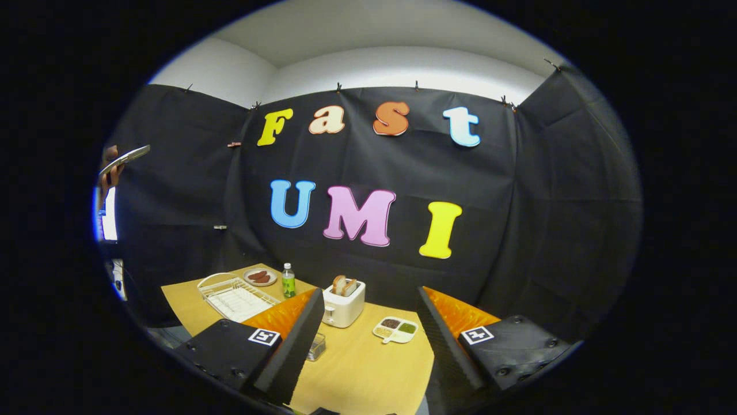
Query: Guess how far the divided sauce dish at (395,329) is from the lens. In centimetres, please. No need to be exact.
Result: roughly 57 centimetres
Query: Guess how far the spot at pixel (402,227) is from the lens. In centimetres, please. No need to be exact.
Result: roughly 88 centimetres
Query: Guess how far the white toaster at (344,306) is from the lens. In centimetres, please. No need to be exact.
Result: roughly 56 centimetres
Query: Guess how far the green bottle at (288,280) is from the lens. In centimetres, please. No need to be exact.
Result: roughly 71 centimetres
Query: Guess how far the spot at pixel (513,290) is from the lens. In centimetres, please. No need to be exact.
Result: roughly 66 centimetres
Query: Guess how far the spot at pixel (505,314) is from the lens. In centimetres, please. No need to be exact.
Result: roughly 64 centimetres
